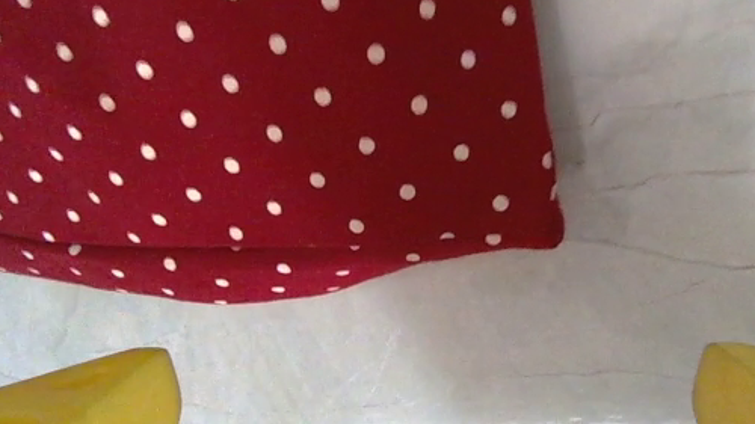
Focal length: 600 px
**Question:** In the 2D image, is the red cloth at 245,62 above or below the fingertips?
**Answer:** above

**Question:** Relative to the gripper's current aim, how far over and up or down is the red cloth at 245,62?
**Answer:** left by 3.4 centimeters, up by 4.0 centimeters

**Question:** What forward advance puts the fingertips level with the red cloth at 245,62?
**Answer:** 3.6 centimeters

